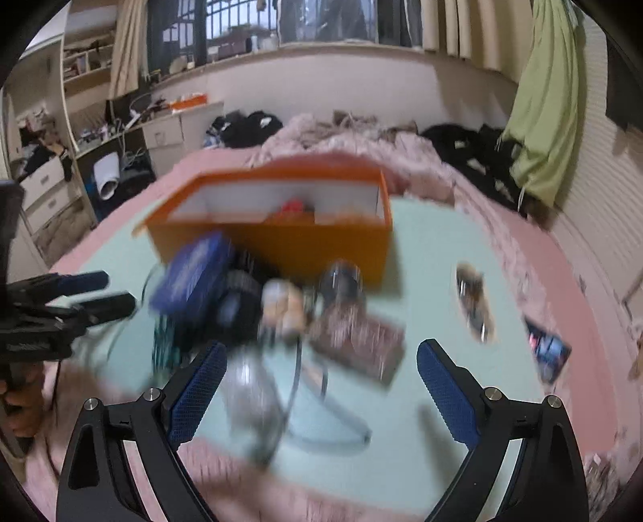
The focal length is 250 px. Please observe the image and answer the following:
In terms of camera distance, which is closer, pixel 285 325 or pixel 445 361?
pixel 445 361

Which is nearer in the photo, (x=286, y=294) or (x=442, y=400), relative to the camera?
(x=442, y=400)

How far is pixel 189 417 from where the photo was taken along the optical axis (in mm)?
65

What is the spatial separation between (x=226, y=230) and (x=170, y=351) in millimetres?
123

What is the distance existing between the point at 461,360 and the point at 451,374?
122 mm

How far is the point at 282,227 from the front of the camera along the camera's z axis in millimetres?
215

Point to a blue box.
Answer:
[193,273]

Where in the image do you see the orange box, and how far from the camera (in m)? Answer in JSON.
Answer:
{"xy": [281, 240], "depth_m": 0.225}

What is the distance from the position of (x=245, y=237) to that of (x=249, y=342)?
0.318 ft

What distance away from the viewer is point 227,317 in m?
0.192

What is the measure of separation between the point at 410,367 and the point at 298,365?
90mm

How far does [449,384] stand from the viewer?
7.3 cm

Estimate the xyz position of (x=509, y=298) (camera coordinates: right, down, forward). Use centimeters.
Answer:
(20.0, 2.8, 20.3)

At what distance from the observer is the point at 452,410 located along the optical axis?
0.224 ft

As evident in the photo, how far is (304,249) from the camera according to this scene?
23.0 cm

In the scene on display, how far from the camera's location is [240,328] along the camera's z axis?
0.196 m

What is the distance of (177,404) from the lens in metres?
0.061

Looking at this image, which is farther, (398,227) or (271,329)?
(398,227)

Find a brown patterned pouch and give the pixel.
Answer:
[357, 341]

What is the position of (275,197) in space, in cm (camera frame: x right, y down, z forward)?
(-6.1, -10.4, 33.0)
